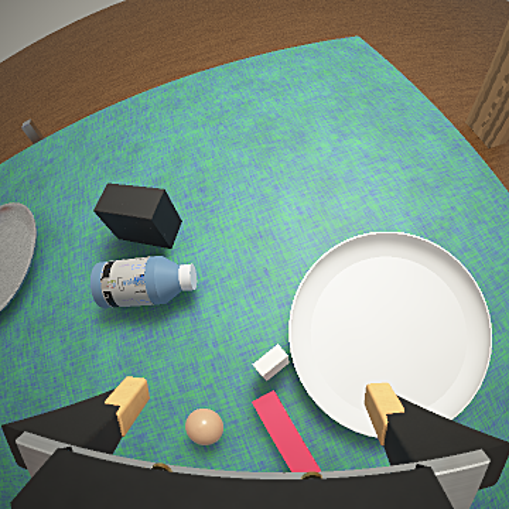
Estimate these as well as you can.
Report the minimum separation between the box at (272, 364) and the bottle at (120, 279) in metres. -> about 0.11 m
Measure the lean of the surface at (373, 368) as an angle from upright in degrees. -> about 90°
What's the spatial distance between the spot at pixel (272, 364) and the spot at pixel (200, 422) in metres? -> about 0.09 m
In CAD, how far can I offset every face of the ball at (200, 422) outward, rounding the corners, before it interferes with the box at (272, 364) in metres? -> about 0.06 m
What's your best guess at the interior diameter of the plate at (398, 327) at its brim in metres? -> about 0.23 m
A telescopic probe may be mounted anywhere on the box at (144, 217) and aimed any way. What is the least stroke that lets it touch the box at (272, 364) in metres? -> about 0.19 m
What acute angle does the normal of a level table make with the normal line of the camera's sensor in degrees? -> about 27°
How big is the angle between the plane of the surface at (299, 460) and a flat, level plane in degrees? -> about 0°
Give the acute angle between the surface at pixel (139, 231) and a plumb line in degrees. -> about 0°
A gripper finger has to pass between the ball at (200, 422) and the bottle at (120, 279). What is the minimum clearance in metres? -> about 0.13 m
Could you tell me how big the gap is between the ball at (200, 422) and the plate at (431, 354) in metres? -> about 0.09 m
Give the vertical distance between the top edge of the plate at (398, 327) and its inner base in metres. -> about 0.02 m
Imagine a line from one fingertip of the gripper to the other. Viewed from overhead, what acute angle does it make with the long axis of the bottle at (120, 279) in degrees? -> about 6°
